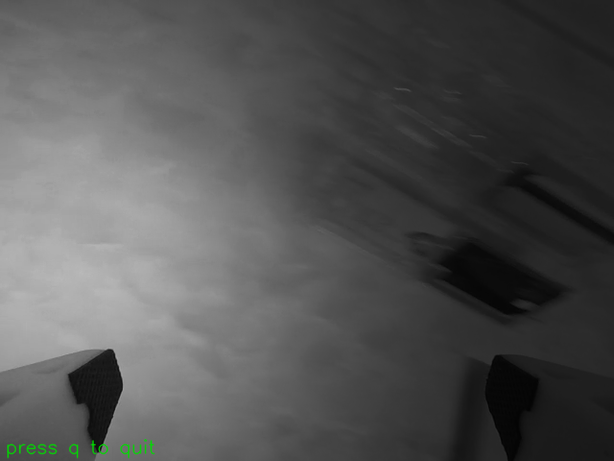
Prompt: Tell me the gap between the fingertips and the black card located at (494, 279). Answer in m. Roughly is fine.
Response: 0.22

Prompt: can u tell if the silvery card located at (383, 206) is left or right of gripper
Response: right

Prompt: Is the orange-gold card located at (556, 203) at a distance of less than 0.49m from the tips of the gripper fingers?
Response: Yep.

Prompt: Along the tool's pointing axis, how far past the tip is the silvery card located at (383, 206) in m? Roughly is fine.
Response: 0.17

